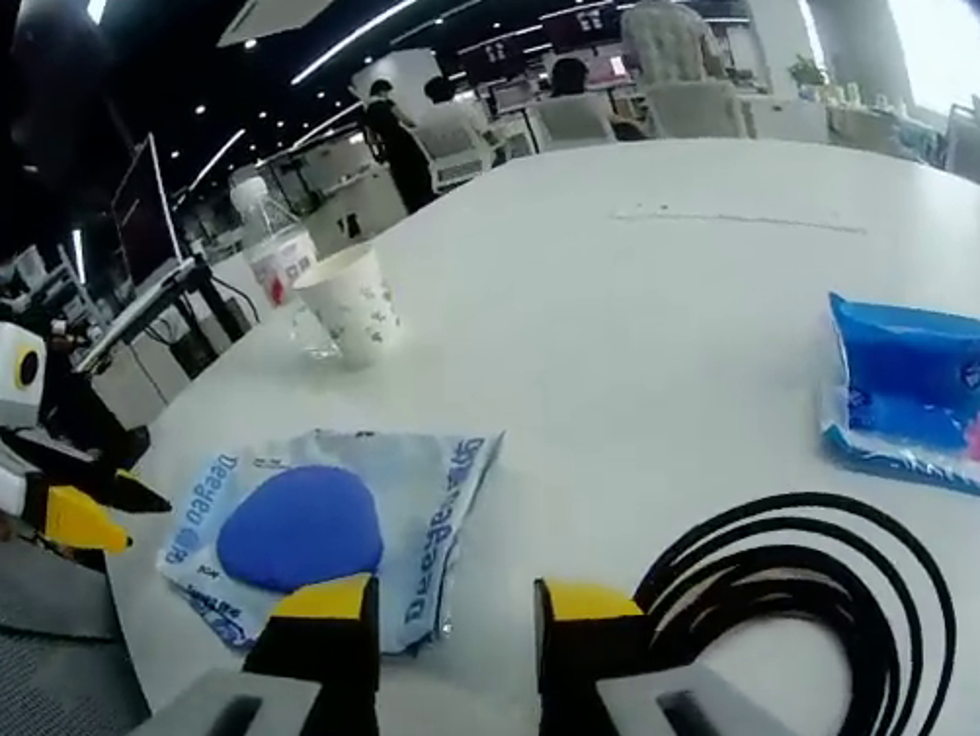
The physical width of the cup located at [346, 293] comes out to 5.6 centimetres.
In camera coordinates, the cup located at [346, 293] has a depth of 28.2 centimetres.
